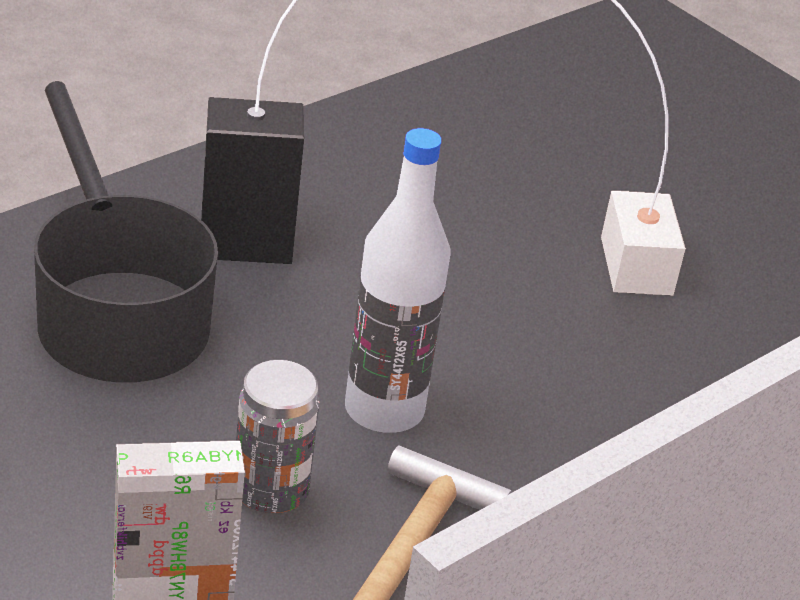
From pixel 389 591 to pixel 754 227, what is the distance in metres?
0.723

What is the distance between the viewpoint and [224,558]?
1.491 metres

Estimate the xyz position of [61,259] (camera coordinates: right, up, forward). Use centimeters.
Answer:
(-32.8, 3.9, 182.5)

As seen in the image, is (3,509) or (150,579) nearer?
(150,579)

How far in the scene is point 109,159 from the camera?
3.254 m

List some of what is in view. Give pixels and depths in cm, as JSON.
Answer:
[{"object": "pot", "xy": [121, 270], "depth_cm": 187.6}, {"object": "hammer", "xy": [424, 514], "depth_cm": 162.8}]

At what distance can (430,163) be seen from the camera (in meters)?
1.587

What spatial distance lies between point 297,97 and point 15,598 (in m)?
2.042

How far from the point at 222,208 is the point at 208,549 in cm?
48.8

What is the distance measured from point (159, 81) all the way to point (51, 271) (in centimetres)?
169.7

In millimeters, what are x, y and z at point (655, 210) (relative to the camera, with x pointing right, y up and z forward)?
(265, 93, 1953)

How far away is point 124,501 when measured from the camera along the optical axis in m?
1.434

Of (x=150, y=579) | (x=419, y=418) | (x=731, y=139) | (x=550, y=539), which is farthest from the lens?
(x=731, y=139)

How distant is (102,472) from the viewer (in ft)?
5.445

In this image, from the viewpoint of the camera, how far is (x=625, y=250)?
6.282 feet

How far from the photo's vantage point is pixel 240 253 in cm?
191.2

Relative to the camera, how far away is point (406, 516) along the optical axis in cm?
166.0

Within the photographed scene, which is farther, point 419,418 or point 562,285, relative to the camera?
point 562,285
